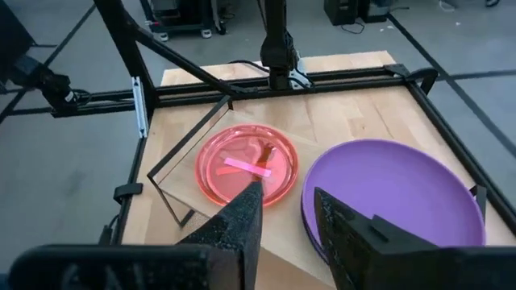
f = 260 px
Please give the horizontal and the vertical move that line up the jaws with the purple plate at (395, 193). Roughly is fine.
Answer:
Right 16cm, down 12cm
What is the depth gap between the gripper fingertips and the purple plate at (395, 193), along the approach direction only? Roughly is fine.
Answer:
19cm
